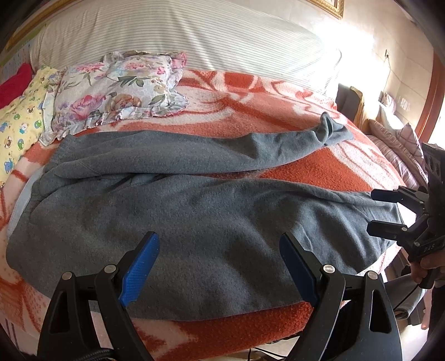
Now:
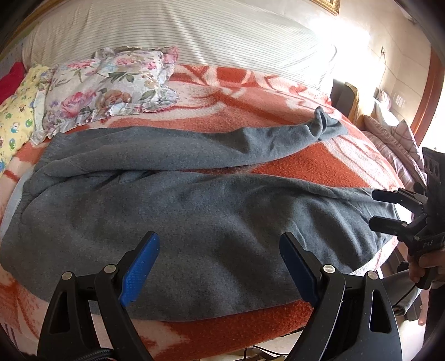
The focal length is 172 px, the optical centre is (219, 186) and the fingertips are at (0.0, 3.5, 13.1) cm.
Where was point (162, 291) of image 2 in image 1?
[174, 292]
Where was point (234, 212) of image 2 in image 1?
[244, 215]
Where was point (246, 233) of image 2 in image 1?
[255, 235]
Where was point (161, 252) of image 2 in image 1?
[171, 253]
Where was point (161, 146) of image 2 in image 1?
[173, 150]
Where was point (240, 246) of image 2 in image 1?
[249, 248]
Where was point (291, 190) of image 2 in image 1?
[298, 195]
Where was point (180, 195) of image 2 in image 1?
[191, 198]
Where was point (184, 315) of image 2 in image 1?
[194, 315]
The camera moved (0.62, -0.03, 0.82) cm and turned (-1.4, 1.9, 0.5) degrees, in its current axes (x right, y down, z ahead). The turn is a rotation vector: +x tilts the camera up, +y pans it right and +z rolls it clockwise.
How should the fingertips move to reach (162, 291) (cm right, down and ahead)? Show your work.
Match in image 1: (174, 292)
Lens distortion: too large to triangulate
Depth by eye ≈ 15.4 cm
Right of the camera ≈ -6.2 cm
Down from the camera ≈ 11.4 cm
From the fingertips = (right, down, depth) − fingertips = (-6.2, 11.4, 15.4) − (0.0, 3.5, 13.1) = (-6.2, 7.9, 2.3) cm
Is that point where the fingertips would close? no
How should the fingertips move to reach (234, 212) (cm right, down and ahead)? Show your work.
Match in image 1: (244, 215)
Lens distortion: small
Corrected for the turn = (244, 215) rotated by (1.4, -1.9, -0.5) degrees = (238, 210)
Parallax in x = 238 − 234 = 4 px, too small to triangulate
Depth by eye ≈ 22.5 cm
Right of the camera ≈ 2.1 cm
Down from the camera ≈ 3.3 cm
From the fingertips = (right, down, depth) − fingertips = (2.1, 3.3, 22.5) − (0.0, 3.5, 13.1) = (2.1, -0.2, 9.4) cm
Is that point where the fingertips would close? no
